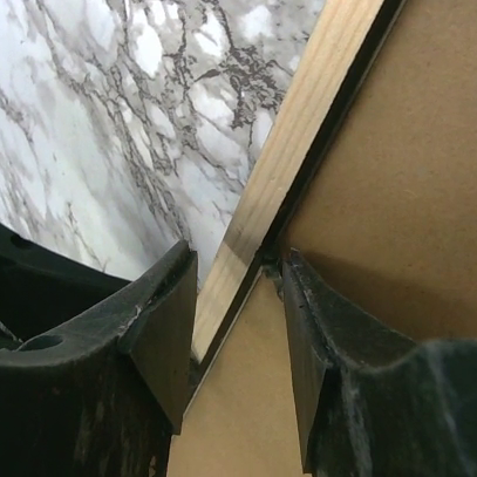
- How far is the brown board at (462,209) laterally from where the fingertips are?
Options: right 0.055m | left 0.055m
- right 0.055m
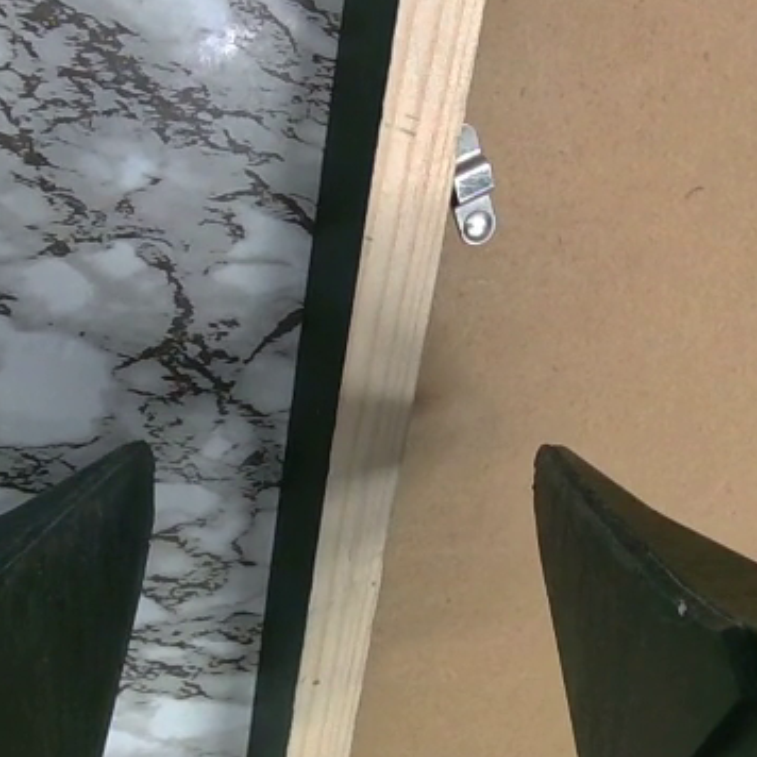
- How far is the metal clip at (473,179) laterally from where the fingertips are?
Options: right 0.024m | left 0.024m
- right 0.024m
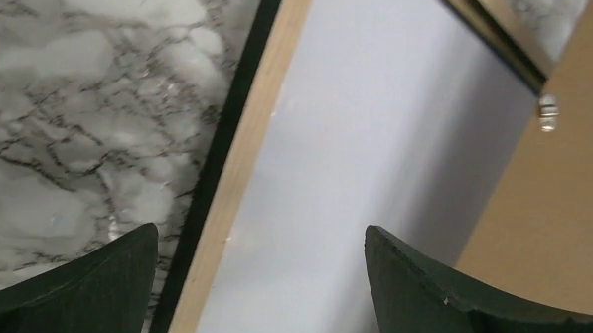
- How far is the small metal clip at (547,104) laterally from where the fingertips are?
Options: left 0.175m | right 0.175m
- right 0.175m
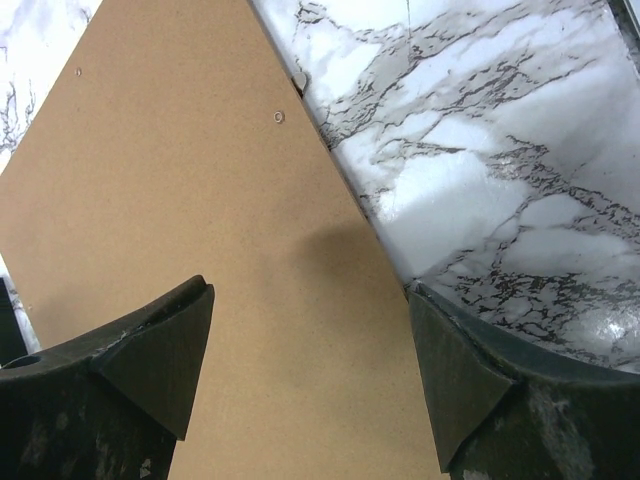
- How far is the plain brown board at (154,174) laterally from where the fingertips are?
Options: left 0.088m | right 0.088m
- left 0.088m
